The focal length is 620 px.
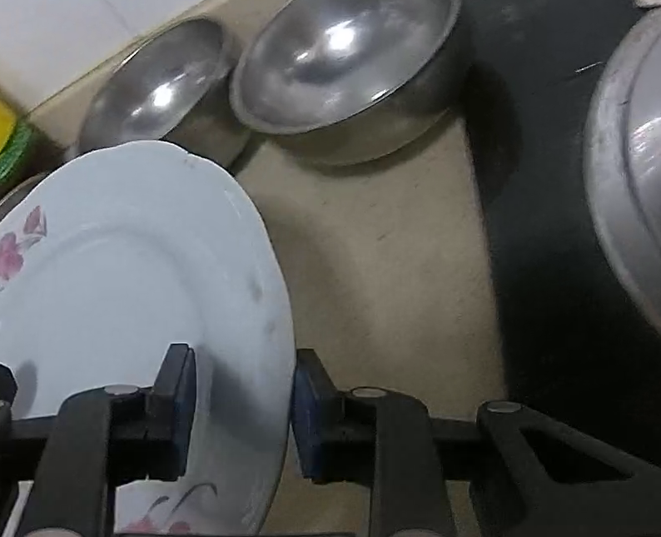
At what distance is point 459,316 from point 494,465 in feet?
0.470

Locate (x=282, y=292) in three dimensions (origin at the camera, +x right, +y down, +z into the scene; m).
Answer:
(-0.011, 0.006, 0.143)

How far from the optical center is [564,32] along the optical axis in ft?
0.836

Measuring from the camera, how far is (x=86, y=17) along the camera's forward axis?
1.281 ft

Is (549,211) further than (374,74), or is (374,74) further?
(374,74)

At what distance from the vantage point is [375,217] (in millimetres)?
268

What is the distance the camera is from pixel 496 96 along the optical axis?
0.259 meters

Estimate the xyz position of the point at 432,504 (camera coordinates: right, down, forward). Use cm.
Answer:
(1.3, 2.8, 6.9)

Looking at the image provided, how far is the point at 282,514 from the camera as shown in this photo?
0.686 ft

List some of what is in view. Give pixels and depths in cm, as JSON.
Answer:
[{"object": "plate", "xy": [127, 271], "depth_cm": 18.1}]

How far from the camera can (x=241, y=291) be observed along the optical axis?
152 mm

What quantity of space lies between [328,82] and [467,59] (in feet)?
0.247

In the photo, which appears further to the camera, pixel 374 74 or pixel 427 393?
pixel 374 74

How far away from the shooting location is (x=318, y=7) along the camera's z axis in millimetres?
293

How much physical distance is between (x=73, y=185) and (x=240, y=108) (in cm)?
9.3

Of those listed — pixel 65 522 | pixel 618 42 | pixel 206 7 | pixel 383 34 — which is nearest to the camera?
pixel 65 522

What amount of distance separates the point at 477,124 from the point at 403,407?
7.37 inches

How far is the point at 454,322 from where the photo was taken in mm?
222
